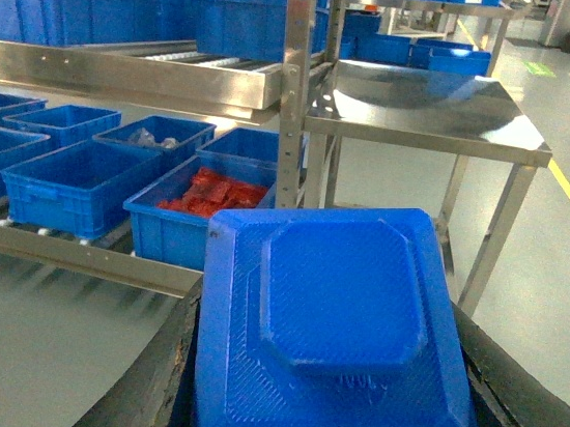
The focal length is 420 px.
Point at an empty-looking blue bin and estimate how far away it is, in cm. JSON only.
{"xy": [72, 190], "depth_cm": 117.3}
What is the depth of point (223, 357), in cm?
6.7
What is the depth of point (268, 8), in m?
1.19
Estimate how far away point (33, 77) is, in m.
0.93
